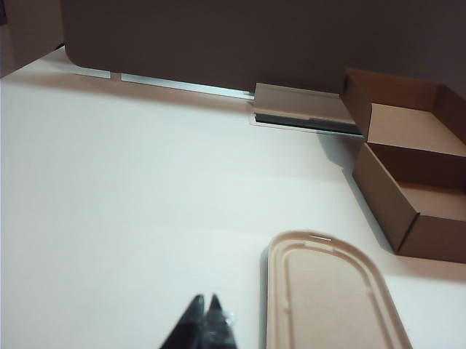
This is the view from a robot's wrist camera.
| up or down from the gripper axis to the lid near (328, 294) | down |
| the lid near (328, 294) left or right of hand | right |
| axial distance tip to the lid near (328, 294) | 16.9 centimetres |
